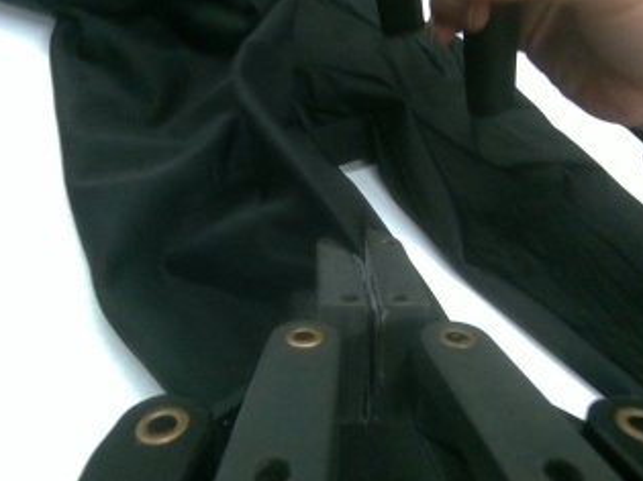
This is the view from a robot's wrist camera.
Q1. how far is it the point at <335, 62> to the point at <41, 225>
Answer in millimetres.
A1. 175 millimeters

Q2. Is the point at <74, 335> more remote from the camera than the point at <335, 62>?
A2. no

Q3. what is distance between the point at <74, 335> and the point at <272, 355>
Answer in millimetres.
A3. 84 millimeters

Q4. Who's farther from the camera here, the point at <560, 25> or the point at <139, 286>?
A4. the point at <560, 25>

